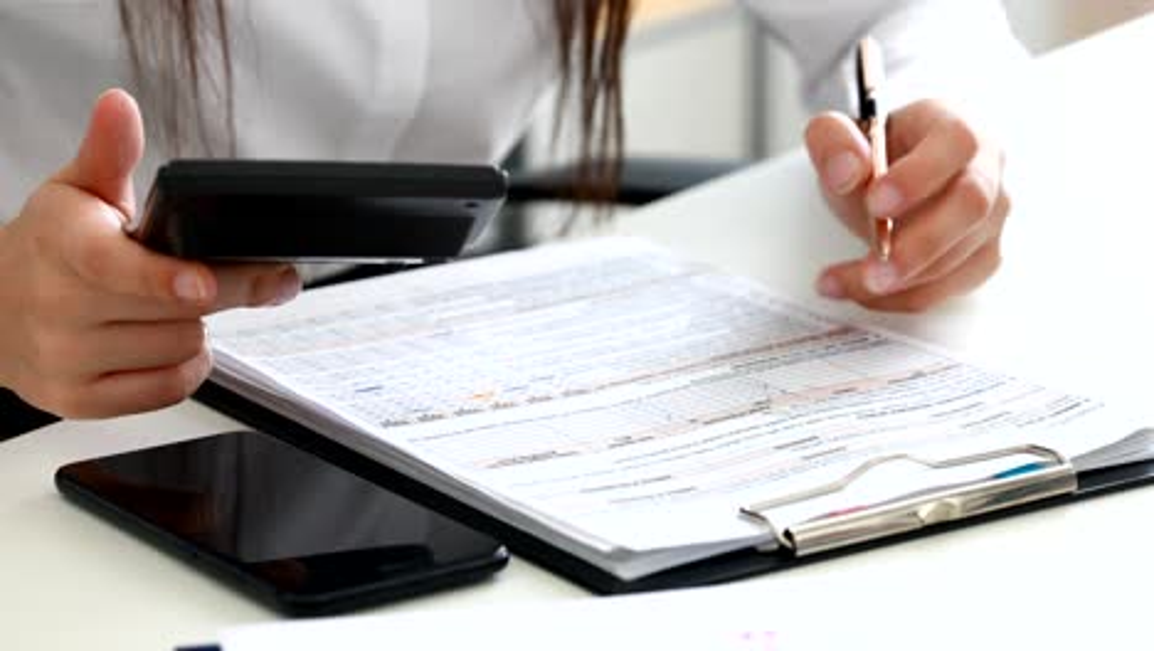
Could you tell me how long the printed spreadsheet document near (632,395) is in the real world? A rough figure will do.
0.29 m
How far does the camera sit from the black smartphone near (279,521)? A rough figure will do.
0.87 m
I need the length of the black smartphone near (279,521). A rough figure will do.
0.13 m
